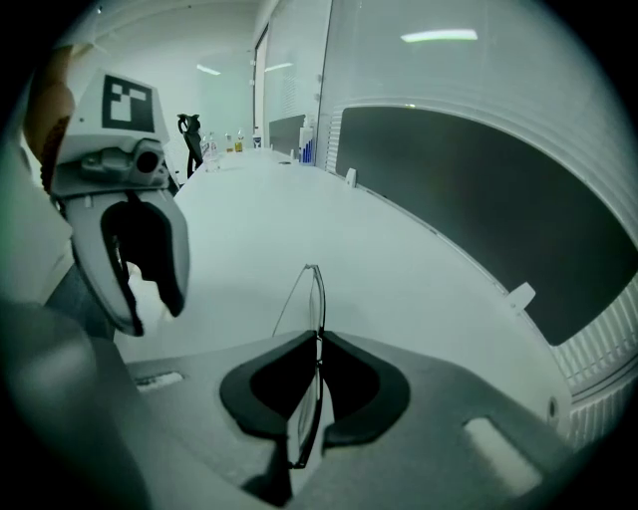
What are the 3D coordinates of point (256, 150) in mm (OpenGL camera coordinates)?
(-580, 945, -1152)

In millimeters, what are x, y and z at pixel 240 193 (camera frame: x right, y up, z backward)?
(-220, 168, -371)

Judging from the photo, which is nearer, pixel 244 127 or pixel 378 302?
pixel 378 302

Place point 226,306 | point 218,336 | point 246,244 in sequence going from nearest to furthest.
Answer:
point 218,336 < point 226,306 < point 246,244

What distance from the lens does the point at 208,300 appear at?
5.66 inches

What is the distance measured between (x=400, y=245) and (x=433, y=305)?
12.1 cm

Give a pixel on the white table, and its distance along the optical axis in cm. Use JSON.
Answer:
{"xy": [400, 259], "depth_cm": 22.3}

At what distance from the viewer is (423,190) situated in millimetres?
291

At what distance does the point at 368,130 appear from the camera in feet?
1.17

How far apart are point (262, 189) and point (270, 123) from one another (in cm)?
121.3

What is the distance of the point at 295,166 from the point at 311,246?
1.987 ft

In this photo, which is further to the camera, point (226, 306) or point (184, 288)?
point (226, 306)

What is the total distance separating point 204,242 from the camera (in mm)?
214

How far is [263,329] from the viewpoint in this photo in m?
0.13

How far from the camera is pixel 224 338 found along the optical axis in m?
0.12

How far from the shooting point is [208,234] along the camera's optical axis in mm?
230

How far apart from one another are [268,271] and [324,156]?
63.4 cm

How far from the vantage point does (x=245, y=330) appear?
0.13m
